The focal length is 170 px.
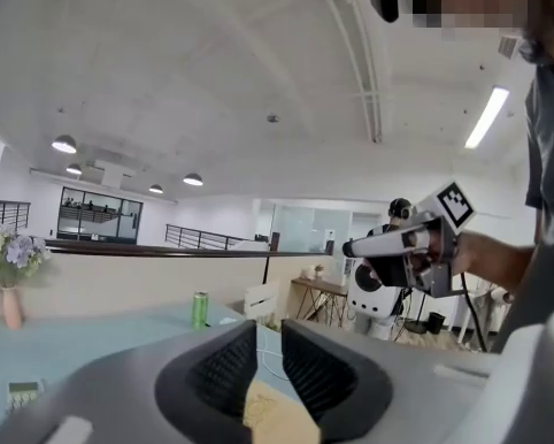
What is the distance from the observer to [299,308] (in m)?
1.776

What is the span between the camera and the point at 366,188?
3154 mm

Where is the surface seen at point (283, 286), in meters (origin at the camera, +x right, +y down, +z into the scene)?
(0.063, 0.629, 1.593)

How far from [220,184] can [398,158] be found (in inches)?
174.78

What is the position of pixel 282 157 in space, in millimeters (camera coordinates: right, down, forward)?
(128, -1571, 4041)

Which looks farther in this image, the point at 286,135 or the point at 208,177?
the point at 208,177

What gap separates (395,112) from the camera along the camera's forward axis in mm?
2323

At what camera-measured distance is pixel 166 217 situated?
536.2 cm

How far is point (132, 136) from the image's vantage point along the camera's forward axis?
367.1cm

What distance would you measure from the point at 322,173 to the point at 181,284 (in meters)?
3.473

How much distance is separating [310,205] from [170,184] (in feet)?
15.852

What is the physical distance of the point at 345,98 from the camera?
246.4cm

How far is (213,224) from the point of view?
16.736 feet

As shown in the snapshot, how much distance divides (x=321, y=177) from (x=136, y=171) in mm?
5895

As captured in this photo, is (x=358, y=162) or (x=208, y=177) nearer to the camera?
(x=358, y=162)

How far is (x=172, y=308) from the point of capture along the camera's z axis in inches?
25.79

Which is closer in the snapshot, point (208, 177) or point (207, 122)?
point (207, 122)
